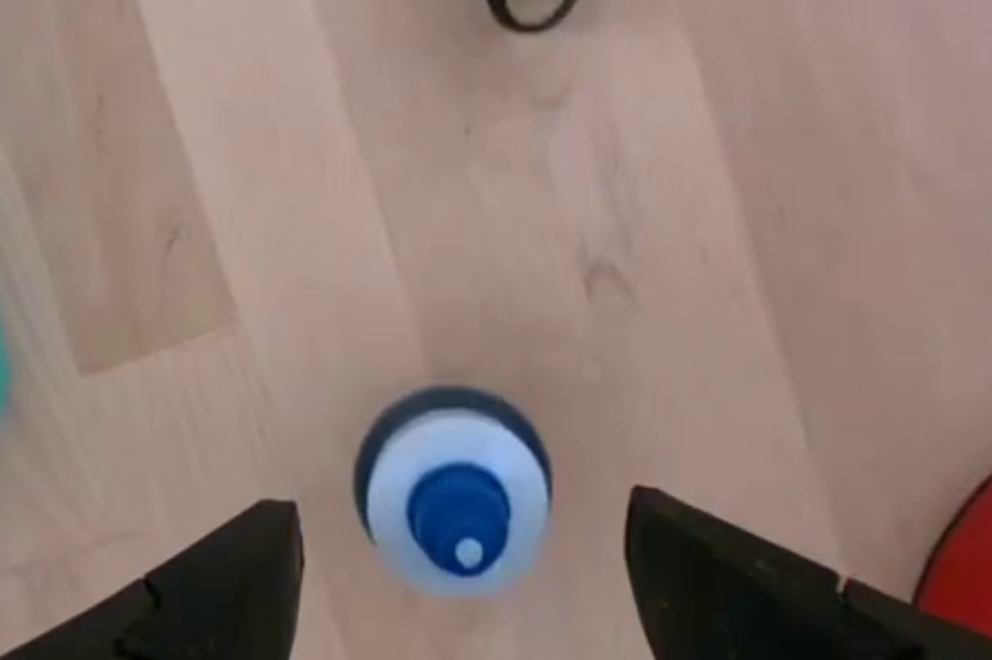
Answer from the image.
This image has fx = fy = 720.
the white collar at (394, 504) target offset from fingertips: 1.1 centimetres to the left, 0.6 centimetres up, 0.7 centimetres back
